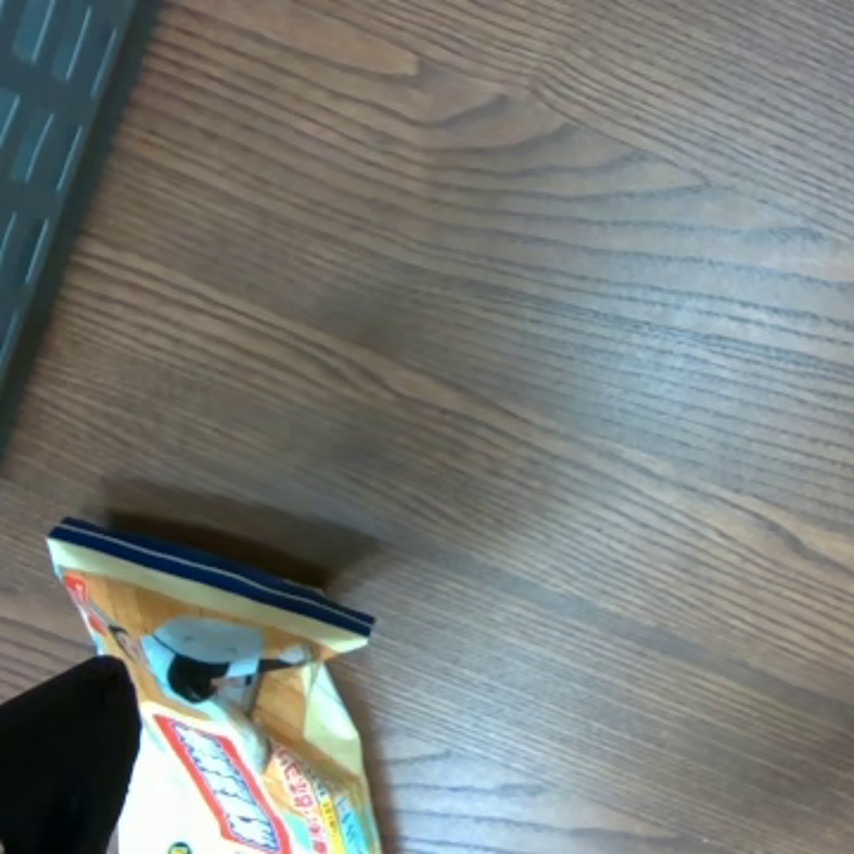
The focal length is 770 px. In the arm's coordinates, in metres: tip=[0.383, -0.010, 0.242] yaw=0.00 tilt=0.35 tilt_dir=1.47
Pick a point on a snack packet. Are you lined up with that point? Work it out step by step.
Snack packet: pixel (250, 784)
Going straight down, the gripper lands at: (499, 442)
Gap right in the image ~ -0.099 m
Gap up in the image ~ -0.134 m
Image right, in the arm's axes = (cos(yaw), sin(yaw)) = (cos(0.00), sin(0.00)) = (1.000, 0.000)
Image up, in the arm's axes = (-sin(yaw), cos(yaw)) = (0.000, 1.000)
Move = gap right * image right + gap up * image up = -0.099 * (1.000, 0.000) + (-0.134) * (0.000, 1.000) = (-0.099, -0.134) m
Target = tip + move = (0.383, -0.010) + (-0.099, -0.134) = (0.284, -0.144) m
Distance to move = sqrt((-0.099)**2 + (-0.134)**2) = 0.167 m
Lined up (within 0.02 m)? 0.167 >= 0.02, so no
